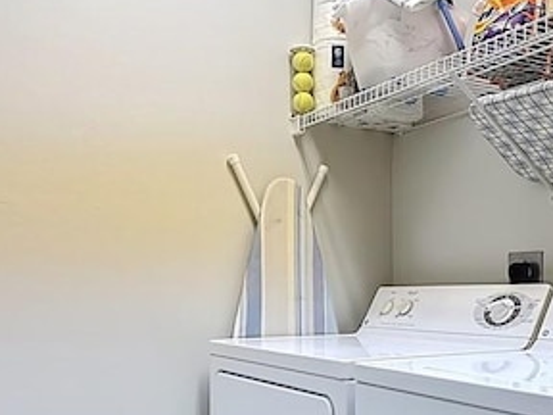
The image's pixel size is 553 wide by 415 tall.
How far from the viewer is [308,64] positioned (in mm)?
2378

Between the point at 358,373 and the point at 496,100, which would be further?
the point at 496,100

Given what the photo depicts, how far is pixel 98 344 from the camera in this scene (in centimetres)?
201

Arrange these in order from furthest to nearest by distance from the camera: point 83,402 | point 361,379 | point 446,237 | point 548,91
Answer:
point 446,237 → point 83,402 → point 548,91 → point 361,379

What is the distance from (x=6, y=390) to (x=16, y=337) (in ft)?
0.47

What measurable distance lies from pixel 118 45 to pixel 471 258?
1.26m

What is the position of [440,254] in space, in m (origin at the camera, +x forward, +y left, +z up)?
(2.34, -0.56, -0.16)

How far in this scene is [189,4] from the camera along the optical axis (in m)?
2.27

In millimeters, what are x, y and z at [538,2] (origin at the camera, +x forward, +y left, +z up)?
(1555, -579, 447)

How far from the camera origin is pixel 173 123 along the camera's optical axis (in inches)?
86.4

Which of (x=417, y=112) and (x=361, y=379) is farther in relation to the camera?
(x=417, y=112)

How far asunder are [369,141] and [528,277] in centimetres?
85

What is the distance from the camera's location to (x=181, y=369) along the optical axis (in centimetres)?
212

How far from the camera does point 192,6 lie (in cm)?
228

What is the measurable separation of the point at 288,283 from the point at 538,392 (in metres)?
1.32

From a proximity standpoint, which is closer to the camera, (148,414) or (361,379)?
(361,379)

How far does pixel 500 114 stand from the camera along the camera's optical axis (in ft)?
6.02

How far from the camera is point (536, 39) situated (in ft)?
5.03

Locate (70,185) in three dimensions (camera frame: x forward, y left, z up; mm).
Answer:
(2026, 573, 55)

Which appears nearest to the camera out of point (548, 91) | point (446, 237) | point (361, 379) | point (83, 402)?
point (361, 379)

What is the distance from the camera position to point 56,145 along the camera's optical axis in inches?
79.7

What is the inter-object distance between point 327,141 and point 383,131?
242 mm

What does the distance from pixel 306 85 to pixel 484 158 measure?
0.63 m
